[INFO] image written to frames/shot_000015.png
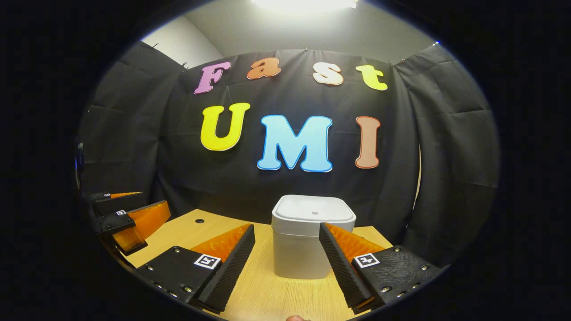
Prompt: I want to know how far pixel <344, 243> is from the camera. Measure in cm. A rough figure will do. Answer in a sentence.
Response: The distance between the lens and pixel <344, 243> is 10 centimetres.

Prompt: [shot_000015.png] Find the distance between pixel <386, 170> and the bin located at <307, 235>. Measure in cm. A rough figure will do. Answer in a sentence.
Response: Taking depth into account, pixel <386, 170> and the bin located at <307, 235> are 65 centimetres apart.

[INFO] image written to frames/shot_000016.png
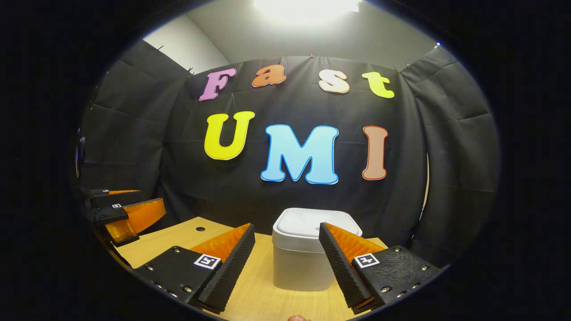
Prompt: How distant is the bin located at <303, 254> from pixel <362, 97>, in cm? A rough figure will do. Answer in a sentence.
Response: distance from pixel <362, 97> to the bin located at <303, 254> is roughly 84 centimetres

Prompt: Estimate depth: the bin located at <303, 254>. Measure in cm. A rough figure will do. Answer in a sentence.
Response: The estimated depth of the bin located at <303, 254> from the camera is 23 centimetres.

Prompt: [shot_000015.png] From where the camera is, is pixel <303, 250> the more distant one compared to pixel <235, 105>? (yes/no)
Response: no

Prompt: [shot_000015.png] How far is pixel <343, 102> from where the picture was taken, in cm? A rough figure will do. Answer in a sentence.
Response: The estimated depth of pixel <343, 102> from the camera is 64 centimetres.

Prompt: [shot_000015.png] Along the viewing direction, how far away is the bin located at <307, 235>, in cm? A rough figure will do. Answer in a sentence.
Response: The bin located at <307, 235> is at a depth of 26 centimetres.

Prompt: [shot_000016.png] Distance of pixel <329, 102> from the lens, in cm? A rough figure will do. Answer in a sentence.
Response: The z-distance from the camera to pixel <329, 102> is 64 centimetres.

